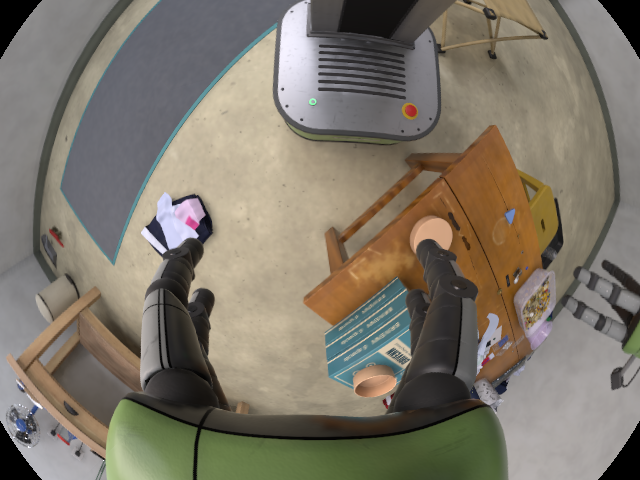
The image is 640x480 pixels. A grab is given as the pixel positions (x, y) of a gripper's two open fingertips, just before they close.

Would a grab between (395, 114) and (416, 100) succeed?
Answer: No

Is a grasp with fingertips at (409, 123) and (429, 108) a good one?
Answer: No

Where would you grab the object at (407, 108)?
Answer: [[405, 101], [416, 120]]

